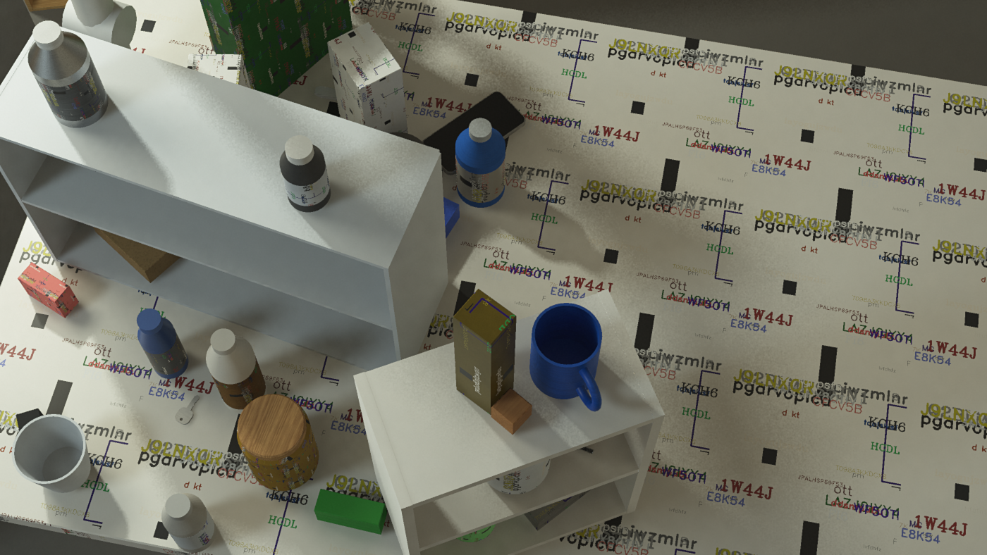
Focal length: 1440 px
what depth is pixel [304, 98] at

6.9 ft, roughly.

How far away from the viewer does pixel [231, 359] sit?

It's 5.8 ft away.

i need the depth for the bottle at [161, 344]

Around 6.0 ft.

I'm wondering how far the box at [48, 289] is from the bottle at [161, 344].

~0.7 ft

